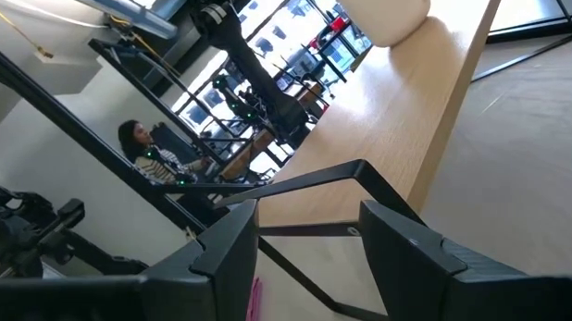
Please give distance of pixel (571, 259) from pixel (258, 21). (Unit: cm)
About 382.3 cm.
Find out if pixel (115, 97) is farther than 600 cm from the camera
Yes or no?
No.
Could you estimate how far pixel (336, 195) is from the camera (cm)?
About 19.6 cm.
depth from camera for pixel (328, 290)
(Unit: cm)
About 36.4 cm.
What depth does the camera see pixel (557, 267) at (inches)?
About 8.2 in.
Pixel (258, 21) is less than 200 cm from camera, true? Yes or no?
No.
